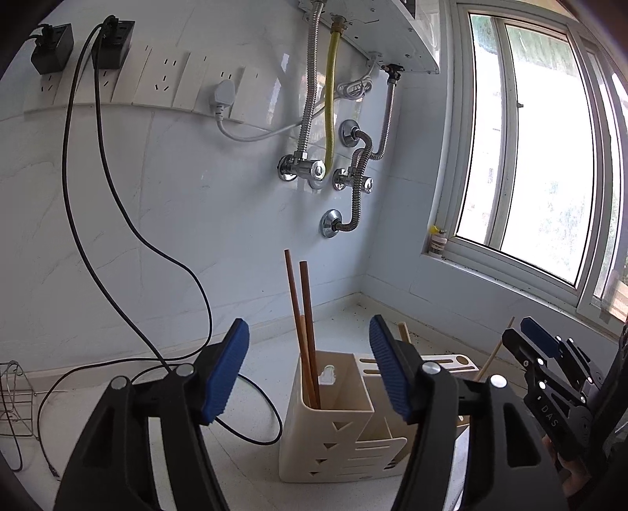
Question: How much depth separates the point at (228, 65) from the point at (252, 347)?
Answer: 21.4 cm

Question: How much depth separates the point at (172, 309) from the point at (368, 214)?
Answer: 29.8 cm

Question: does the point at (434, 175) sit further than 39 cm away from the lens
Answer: yes

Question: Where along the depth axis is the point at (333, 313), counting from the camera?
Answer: 65.0 cm

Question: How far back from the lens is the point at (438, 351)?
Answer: 53.4 cm

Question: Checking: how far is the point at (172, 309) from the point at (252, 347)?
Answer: 18.5 cm

